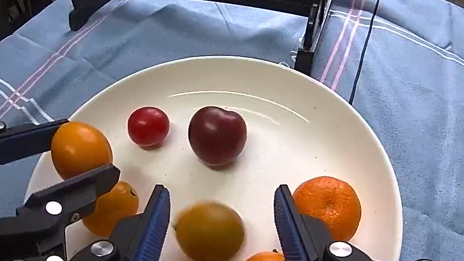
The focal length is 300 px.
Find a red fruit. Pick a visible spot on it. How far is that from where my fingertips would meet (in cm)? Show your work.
Where the fingertips would meet: pixel (225, 199), depth ~ 12.9 cm
Red fruit: pixel (216, 131), depth ~ 19.8 cm
Ahead = object depth - fingertip depth = 19.8 - 12.9 = 6.9 cm
Right of the fingertips ~ -0.5 cm
Down from the fingertips ~ -2.7 cm
Distance = sqrt(ahead**2 + right**2 + down**2) = sqrt(6.9**2 + (-0.5)**2 + (-2.7)**2) = 7.4 cm
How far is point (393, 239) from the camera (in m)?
0.142
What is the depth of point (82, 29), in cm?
38.9
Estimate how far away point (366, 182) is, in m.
0.180
